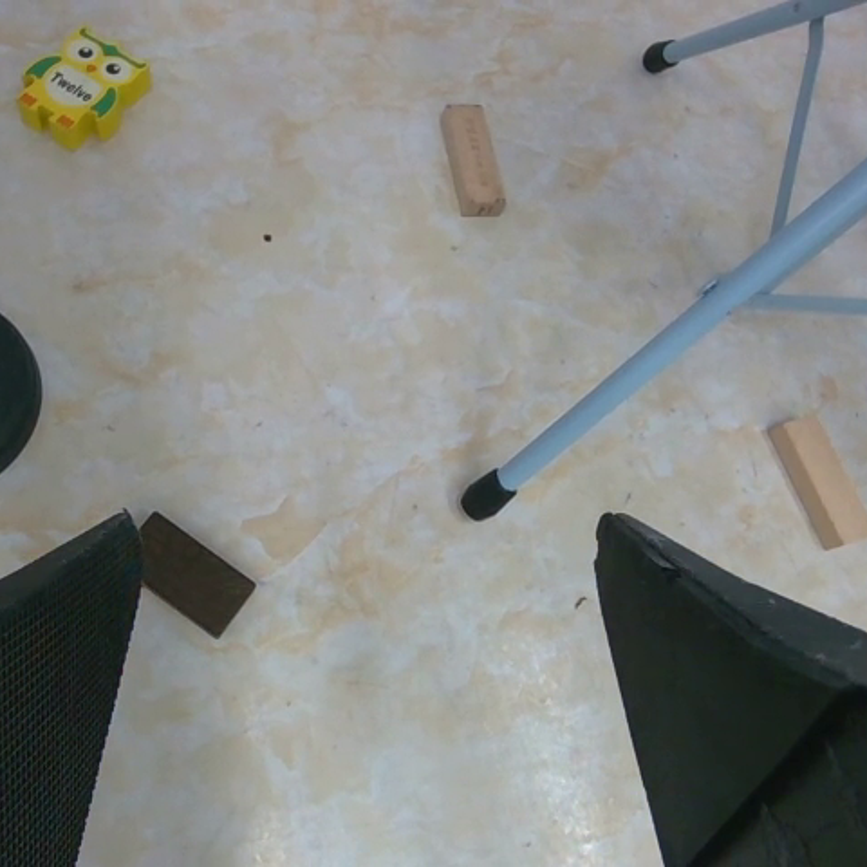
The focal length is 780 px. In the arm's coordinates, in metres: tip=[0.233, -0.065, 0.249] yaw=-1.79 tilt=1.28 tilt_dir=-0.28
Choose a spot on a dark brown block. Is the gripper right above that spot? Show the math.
Dark brown block: pixel (205, 587)
Where the gripper would land: (281, 672)
Gap right in the picture ≈ -0.038 m
Gap up in the picture ≈ 0.036 m
Picture right, in the arm's axes = (cos(yaw), sin(yaw)) = (cos(-1.79), sin(-1.79)) = (-0.217, -0.976)
Picture up, in the arm's axes = (-sin(yaw), cos(yaw)) = (0.976, -0.217)
Move = gap right * picture right + gap up * picture up = -0.038 * (-0.217, -0.976) + 0.036 * (0.976, -0.217) = (0.043, 0.029) m
Goal = tip + move = (0.233, -0.065) + (0.043, 0.029) = (0.276, -0.036) m
Length of the move = sqrt(0.043^2 + 0.029^2) = 0.052 m
Lined up (within 0.02 m)? 0.052 >= 0.02, so no
